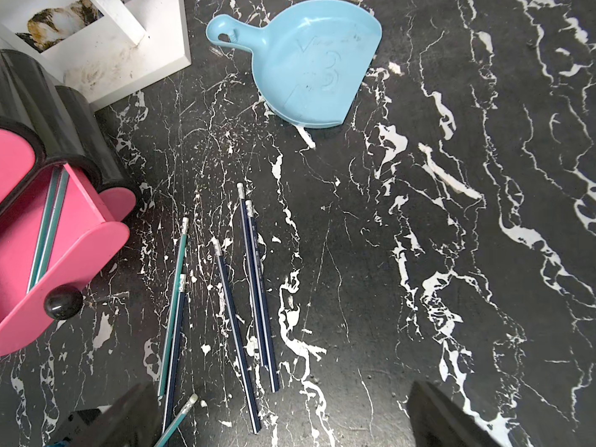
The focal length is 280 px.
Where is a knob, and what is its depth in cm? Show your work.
Location: (63, 303)
Edges: (54, 289), (73, 316)
Apparent size = sqrt((73 - 54)^2 + (316 - 289)^2) = 33 px
Real size: about 2.9 cm
Depth = focal length * real size / apparent size = 280 * 2.9 / 33 = 24.6 cm
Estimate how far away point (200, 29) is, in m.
0.411
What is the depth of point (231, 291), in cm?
31.3
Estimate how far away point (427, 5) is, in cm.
31.2
